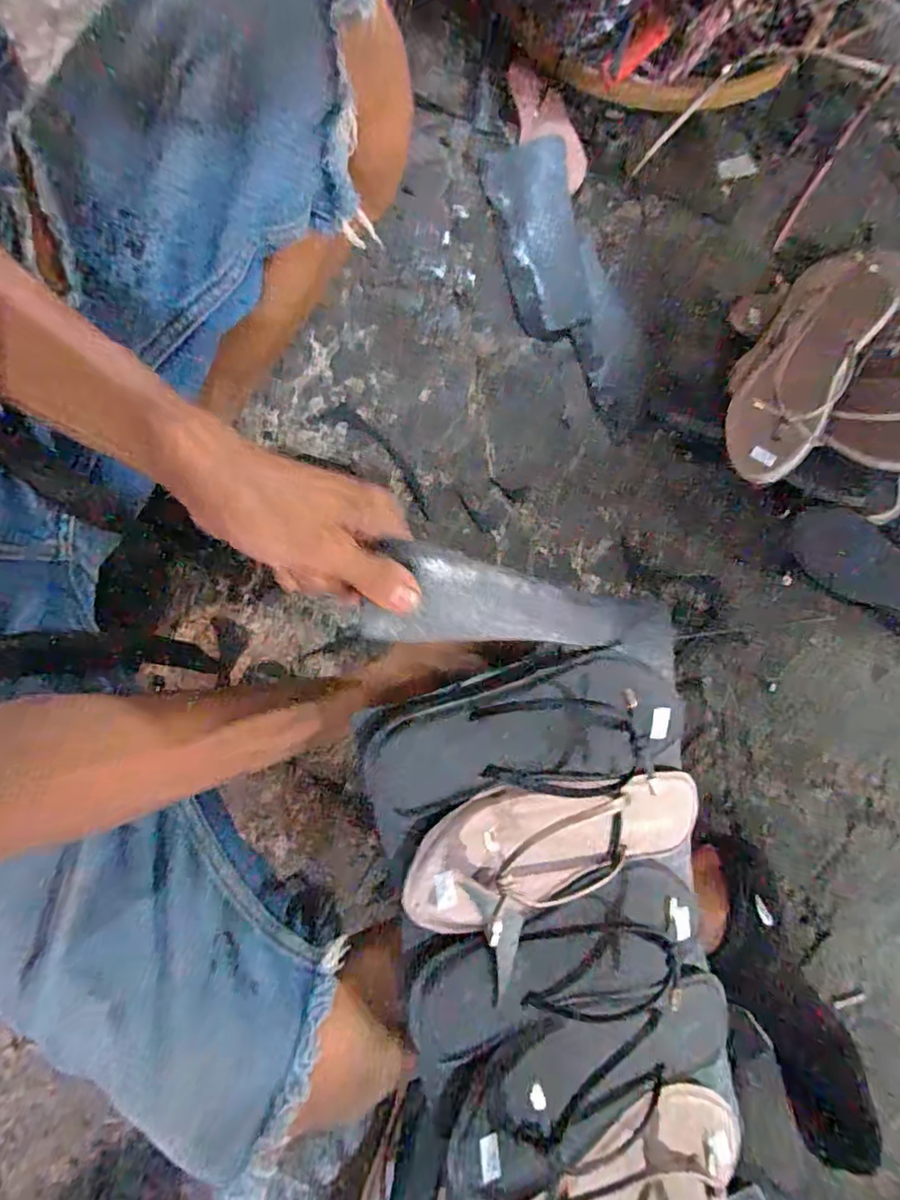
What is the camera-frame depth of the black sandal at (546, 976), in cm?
40.1
